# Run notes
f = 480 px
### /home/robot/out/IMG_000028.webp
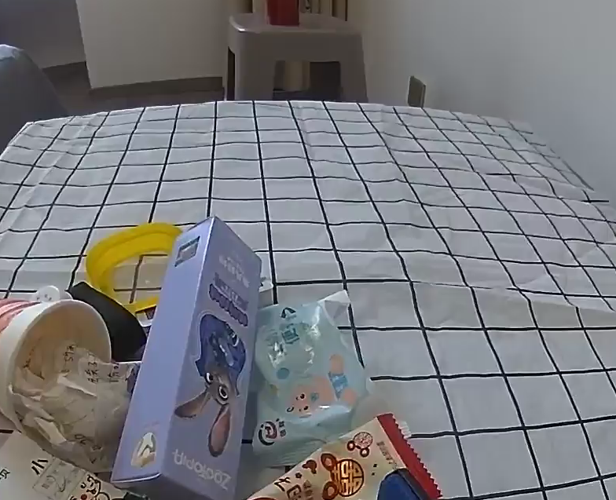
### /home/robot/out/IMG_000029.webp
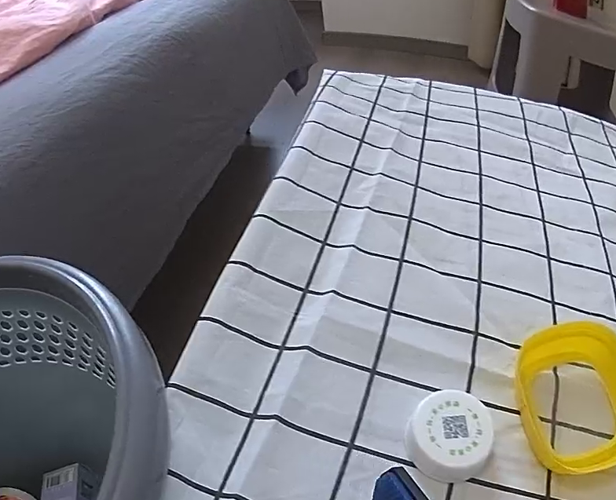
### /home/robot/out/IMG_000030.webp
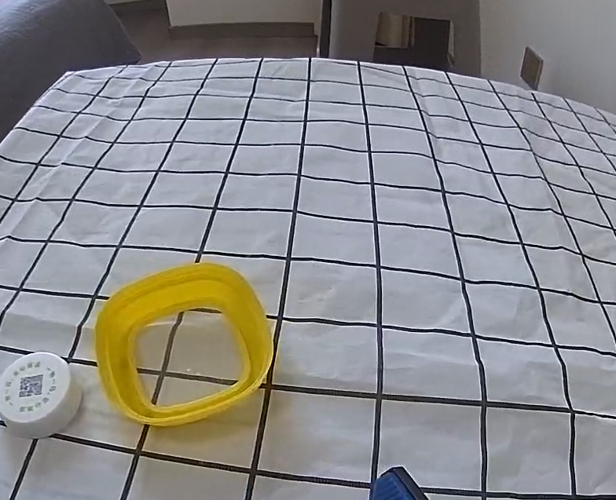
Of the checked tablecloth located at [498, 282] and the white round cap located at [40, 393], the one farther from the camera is the checked tablecloth.
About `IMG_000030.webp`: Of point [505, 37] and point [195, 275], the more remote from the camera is point [505, 37].
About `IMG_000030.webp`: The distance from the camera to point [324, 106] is 38.9 centimeters.
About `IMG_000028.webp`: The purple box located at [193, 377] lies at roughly 19.2 centimeters from the camera.
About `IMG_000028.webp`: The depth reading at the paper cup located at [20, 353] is 17.4 centimeters.
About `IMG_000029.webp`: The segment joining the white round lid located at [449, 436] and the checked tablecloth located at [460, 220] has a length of 15.9 centimeters.
